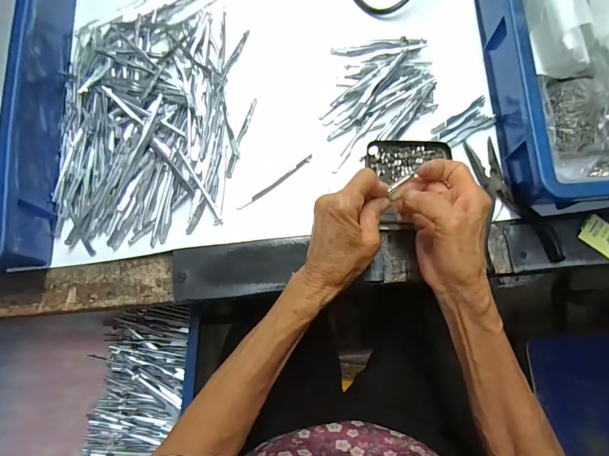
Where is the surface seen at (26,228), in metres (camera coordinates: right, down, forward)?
(-0.260, 0.001, 0.308)

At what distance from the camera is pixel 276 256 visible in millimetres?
338

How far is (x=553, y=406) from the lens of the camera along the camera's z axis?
862mm

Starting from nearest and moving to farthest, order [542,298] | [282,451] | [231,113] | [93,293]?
[282,451] → [93,293] → [231,113] → [542,298]

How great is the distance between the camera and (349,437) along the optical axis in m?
0.31

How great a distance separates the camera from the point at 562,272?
103.2 cm

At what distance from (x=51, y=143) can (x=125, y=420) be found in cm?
34.5

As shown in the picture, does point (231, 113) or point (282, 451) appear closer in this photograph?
point (282, 451)

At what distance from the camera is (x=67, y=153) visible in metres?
0.37

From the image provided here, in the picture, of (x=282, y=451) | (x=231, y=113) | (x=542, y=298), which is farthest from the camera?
(x=542, y=298)

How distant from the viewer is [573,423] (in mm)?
834

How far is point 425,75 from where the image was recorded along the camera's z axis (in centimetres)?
40.6

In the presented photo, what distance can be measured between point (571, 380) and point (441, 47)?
94.3 centimetres

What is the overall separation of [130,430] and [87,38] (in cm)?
48.5

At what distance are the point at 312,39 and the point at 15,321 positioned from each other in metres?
0.55

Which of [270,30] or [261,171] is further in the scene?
[270,30]

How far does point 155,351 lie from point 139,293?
157mm

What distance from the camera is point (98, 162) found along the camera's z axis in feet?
1.19

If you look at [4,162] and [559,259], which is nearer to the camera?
[4,162]

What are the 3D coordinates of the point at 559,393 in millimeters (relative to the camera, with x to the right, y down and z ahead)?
(702, 458, 858)

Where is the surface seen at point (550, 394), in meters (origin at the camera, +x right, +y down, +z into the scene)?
(0.686, 0.466, 0.868)

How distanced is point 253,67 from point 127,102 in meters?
0.15

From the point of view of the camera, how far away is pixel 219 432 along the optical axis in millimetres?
256
